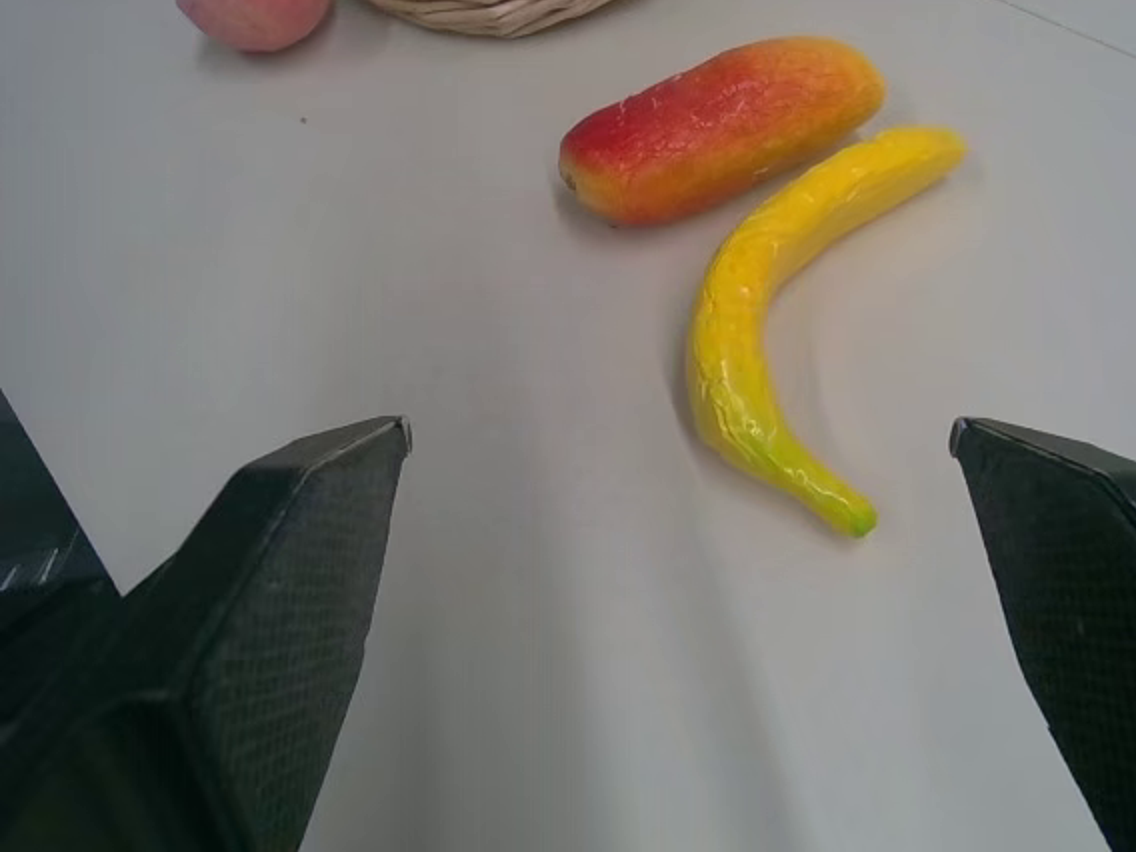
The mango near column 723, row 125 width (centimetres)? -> Approximately 4.5 cm
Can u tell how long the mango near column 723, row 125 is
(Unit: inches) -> Approximately 4.3 in
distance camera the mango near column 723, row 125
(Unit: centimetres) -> Approximately 25.6 cm
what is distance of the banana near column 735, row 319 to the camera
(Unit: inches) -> Approximately 8.8 in
